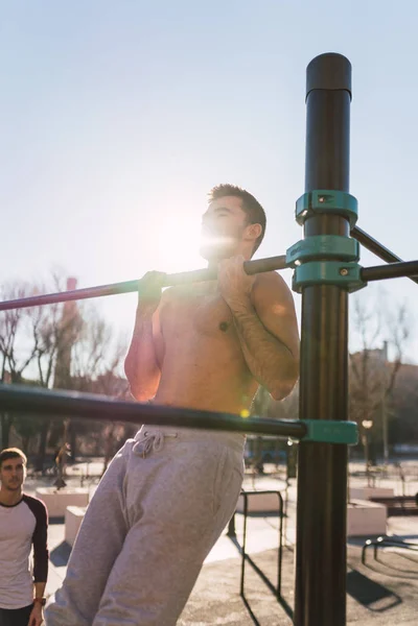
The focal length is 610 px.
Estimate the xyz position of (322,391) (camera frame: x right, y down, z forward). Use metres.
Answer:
(0.20, 0.14, 1.05)

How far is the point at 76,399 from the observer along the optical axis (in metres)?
0.74

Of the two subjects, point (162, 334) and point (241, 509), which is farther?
point (241, 509)

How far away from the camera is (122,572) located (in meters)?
1.31

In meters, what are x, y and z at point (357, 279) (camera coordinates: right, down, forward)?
(0.26, -0.06, 1.07)

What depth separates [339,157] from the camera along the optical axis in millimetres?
1164

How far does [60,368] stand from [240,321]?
23786 mm

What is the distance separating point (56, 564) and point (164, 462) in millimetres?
7010

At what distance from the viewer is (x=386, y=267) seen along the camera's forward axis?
1.05 metres

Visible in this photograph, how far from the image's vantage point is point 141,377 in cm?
182

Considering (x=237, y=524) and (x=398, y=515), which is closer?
(x=237, y=524)

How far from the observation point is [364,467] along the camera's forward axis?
34.2 metres

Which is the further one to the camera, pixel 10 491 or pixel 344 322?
pixel 10 491

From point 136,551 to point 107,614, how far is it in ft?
0.44

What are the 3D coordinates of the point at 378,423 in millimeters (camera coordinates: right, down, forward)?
(11812, 7669, 42281)

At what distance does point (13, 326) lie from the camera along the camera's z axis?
2048cm

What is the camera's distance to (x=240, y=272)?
1331mm

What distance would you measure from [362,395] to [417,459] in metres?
15.9

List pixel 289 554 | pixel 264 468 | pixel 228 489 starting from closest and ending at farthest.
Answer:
pixel 228 489 < pixel 289 554 < pixel 264 468

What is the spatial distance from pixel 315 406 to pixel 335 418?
0.14 ft

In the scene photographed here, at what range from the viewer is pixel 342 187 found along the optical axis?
3.78 ft

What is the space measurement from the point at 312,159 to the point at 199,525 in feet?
2.78

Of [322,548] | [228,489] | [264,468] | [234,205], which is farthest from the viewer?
[264,468]
